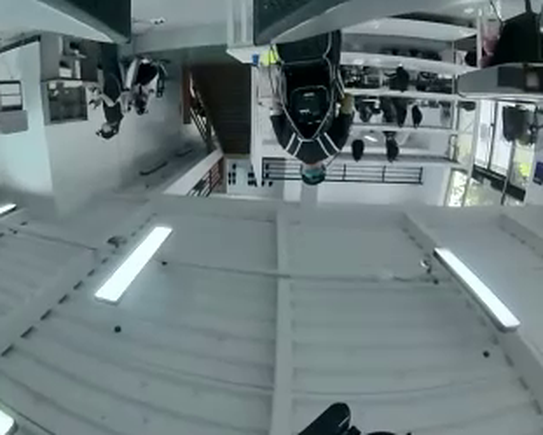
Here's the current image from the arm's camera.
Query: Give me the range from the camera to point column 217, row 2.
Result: ~2.17 metres
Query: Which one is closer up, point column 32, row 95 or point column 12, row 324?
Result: point column 12, row 324
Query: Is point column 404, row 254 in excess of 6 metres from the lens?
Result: no
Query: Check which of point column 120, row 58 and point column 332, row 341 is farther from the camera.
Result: point column 120, row 58
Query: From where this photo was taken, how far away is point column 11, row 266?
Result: ~2.14 metres
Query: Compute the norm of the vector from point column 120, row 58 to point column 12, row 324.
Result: ~3.86 metres
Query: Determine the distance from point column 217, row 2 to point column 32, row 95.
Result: ~2.78 metres
